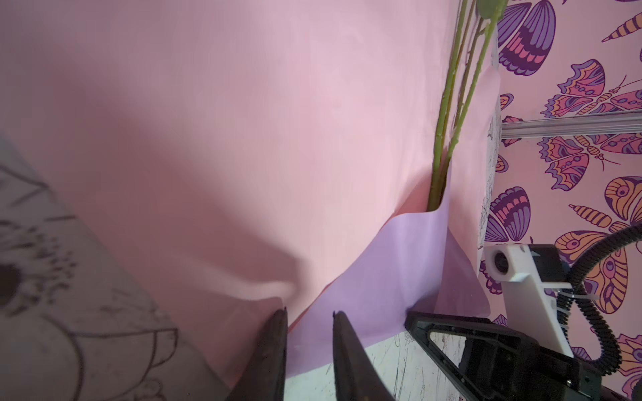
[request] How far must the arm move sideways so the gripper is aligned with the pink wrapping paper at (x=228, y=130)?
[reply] 2.5 cm left or so.
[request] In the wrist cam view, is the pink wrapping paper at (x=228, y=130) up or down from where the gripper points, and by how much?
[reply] Offset is 7.3 cm up.
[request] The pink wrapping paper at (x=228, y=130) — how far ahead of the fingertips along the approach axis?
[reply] 1.3 cm forward.
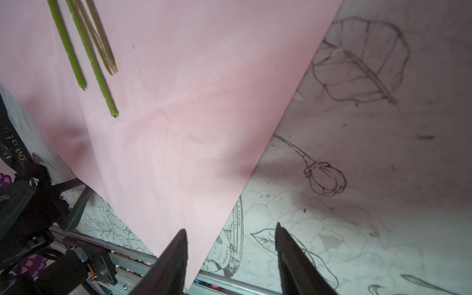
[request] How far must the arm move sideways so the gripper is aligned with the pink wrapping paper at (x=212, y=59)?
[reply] 1.1 cm left or so.
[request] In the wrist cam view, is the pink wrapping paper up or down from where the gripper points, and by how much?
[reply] Offset is 8.4 cm up.
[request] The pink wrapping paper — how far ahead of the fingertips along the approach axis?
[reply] 5.9 cm forward.
